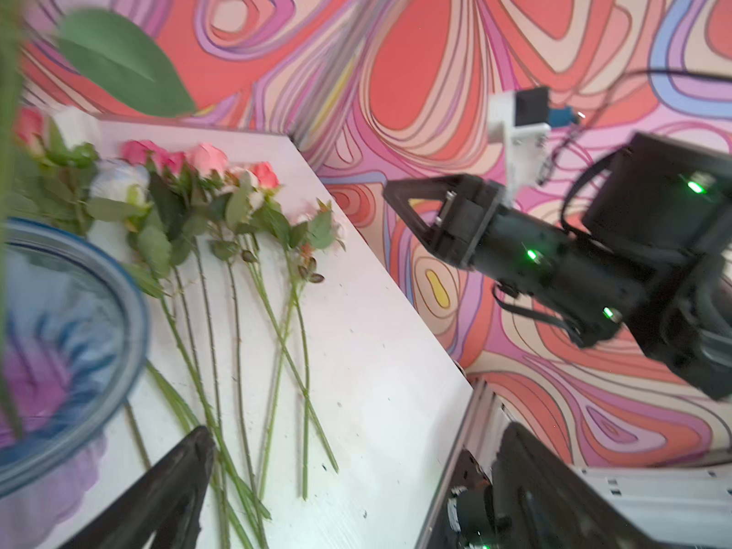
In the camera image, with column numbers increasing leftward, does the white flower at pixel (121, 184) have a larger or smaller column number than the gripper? larger
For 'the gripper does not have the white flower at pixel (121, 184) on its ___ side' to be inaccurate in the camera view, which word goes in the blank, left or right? left
